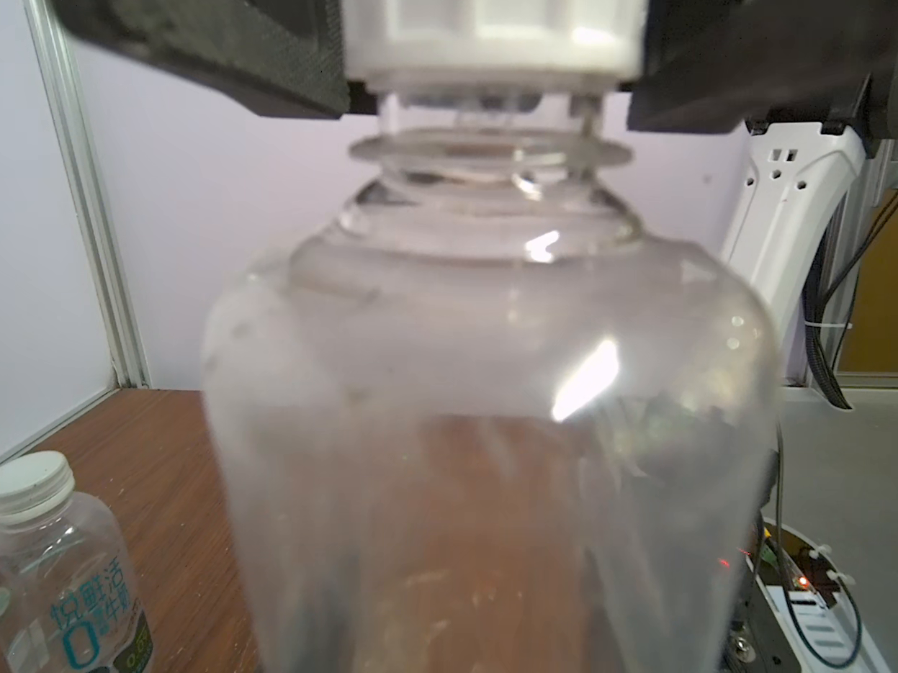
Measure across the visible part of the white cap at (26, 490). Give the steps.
Real span ~ 3.4 cm
Endpoints: (13, 460), (38, 516)
Apparent span = sqrt((38 - 13)**2 + (516 - 460)**2) = 61 px
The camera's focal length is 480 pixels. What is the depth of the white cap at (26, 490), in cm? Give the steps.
Depth = focal length * real span / apparent span = 480 * 3.4 / 61 = 26.8 cm
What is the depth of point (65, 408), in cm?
64.3
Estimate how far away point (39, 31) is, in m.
0.59
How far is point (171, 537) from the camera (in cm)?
44.6
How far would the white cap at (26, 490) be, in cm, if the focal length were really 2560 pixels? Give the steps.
Depth = focal length * real span / apparent span = 2560 * 3.4 / 61 = 142.7 cm
